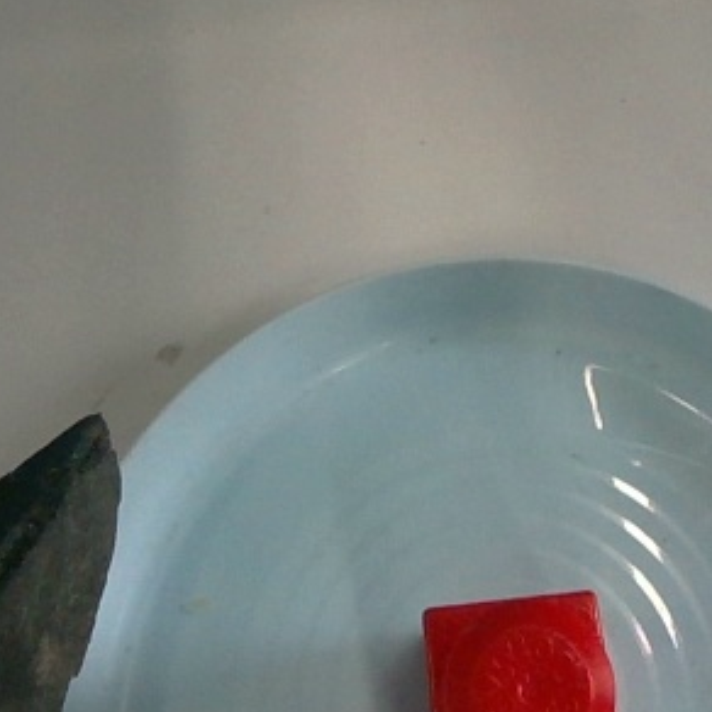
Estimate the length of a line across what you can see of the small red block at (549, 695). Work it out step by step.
Real size ≈ 3.0 cm
Edge pixels: (430, 708), (616, 688)
Apparent size = √((616 - 430)² + (708 - 688)²) = 187 px
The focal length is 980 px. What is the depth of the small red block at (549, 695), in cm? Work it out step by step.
Depth = focal length × real size / apparent size = 980 × 3.0 / 187 = 15.7 cm
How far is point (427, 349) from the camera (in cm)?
23.1
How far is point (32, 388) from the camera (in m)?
0.230
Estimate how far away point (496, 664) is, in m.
0.151
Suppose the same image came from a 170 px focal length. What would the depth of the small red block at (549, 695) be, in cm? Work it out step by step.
Depth = focal length × real size / apparent size = 170 × 3.0 / 187 = 2.7 cm
